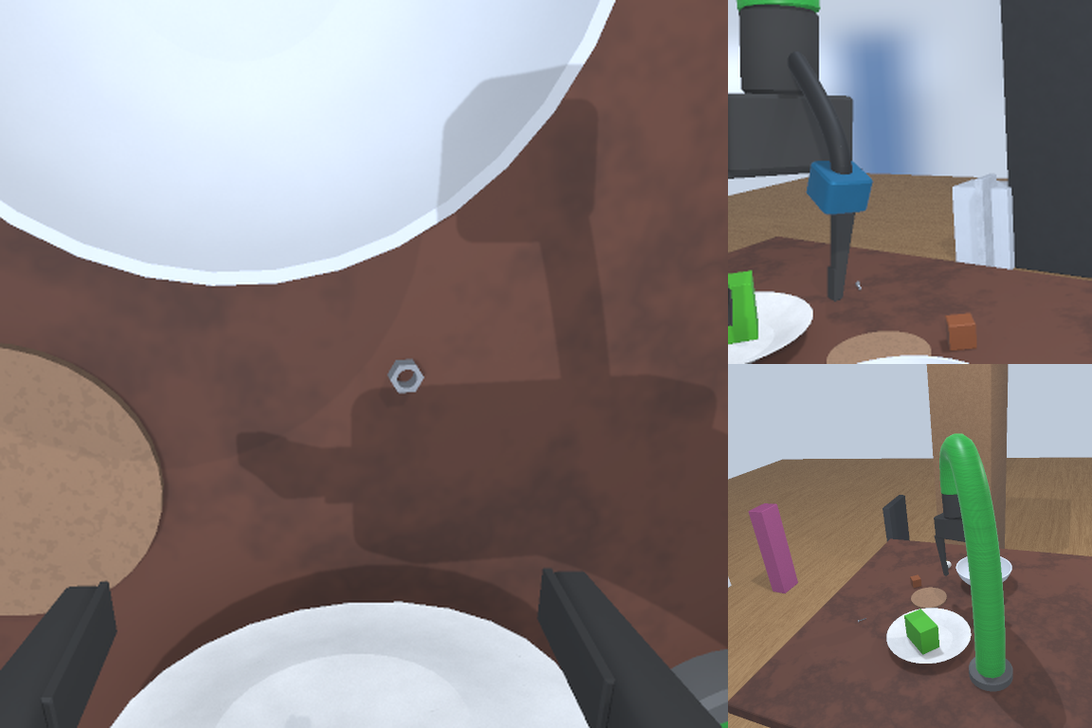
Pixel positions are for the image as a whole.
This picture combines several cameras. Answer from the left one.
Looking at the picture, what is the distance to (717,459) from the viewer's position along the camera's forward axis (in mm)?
236

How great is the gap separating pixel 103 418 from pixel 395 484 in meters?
0.102

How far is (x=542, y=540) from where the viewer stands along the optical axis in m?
0.238

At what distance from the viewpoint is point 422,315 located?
0.196 m

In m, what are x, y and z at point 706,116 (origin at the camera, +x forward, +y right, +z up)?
(0.188, 0.101, 0.073)

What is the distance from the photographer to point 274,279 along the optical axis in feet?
0.435

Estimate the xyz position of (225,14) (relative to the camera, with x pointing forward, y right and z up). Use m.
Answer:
(0.154, -0.035, 0.089)

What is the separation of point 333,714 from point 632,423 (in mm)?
166

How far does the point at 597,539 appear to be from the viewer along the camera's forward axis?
9.52 inches

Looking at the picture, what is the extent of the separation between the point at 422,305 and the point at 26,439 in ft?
0.432

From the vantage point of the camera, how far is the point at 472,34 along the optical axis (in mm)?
147

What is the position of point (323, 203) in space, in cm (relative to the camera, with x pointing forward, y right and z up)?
(14.9, -1.0, 3.9)

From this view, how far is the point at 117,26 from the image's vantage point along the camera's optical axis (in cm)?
15.0

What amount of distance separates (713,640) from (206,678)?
0.215 metres

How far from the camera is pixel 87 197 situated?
0.442 feet

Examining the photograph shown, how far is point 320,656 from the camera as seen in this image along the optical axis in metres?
0.237

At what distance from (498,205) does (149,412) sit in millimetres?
127
